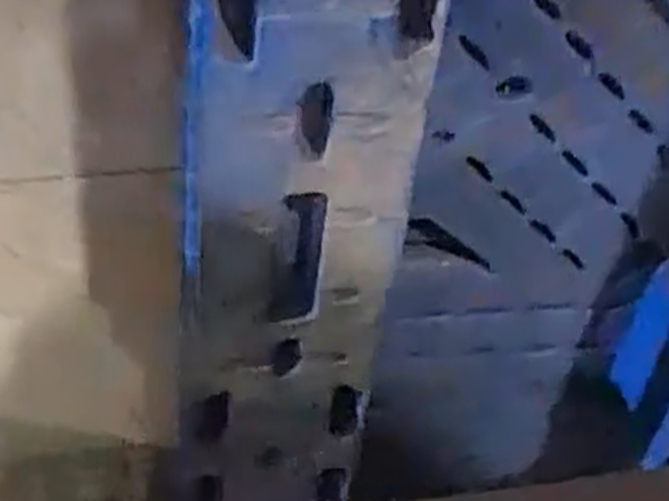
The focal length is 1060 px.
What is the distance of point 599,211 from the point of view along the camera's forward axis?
0.93m

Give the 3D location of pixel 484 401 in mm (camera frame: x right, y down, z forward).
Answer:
(147, 149, 1098)

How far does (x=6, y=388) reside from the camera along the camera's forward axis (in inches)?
41.21

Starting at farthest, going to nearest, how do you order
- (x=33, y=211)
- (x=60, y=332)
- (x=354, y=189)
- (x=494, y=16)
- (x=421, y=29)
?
(x=60, y=332)
(x=33, y=211)
(x=494, y=16)
(x=354, y=189)
(x=421, y=29)

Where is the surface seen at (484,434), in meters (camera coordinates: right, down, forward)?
(0.150, 0.186, 1.122)

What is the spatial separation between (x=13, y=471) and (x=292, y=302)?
20.11 inches

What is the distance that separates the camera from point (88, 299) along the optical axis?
3.262 feet

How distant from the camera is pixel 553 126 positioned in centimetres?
86.7

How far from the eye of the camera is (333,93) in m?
0.65

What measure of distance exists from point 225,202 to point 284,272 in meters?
0.08

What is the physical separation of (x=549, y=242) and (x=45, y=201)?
0.44m

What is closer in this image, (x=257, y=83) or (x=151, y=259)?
(x=257, y=83)

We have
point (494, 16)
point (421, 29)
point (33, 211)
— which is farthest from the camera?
point (33, 211)

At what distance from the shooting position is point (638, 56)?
830 mm

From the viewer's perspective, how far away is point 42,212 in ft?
2.96

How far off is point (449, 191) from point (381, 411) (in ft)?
0.97

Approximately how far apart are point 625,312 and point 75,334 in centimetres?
51.6

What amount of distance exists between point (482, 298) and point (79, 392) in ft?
1.35

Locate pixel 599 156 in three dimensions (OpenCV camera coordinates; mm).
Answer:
(214, -78, 898)

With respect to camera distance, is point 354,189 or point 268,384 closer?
point 354,189

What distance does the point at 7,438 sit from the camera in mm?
1094

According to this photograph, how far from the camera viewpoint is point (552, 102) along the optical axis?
849 millimetres
